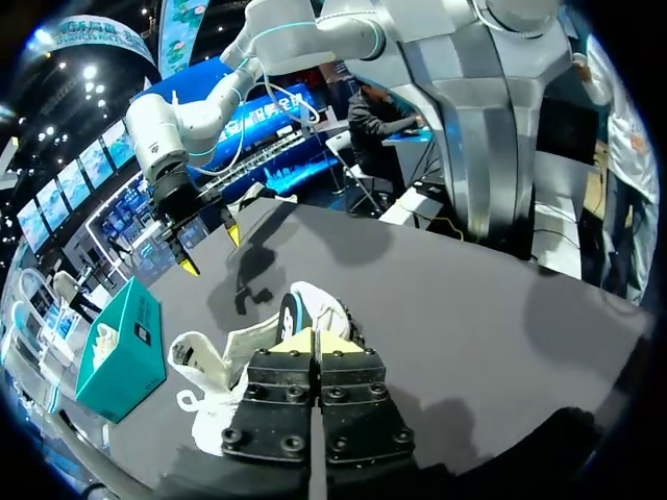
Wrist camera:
- Tell me if the spot at pixel 362,200 is beyond 44 inches from the camera. (Y/N)
- Y
- Depth comparison between the spot at pixel 428,413 and the spot at pixel 285,177: which is farther?
- The spot at pixel 285,177
- What's the depth of the spot at pixel 369,297 in this frame? Answer in inches.
- Approximately 13.5 inches
- Of the spot at pixel 353,252 and the spot at pixel 398,173, which has the smaller depth?
- The spot at pixel 353,252
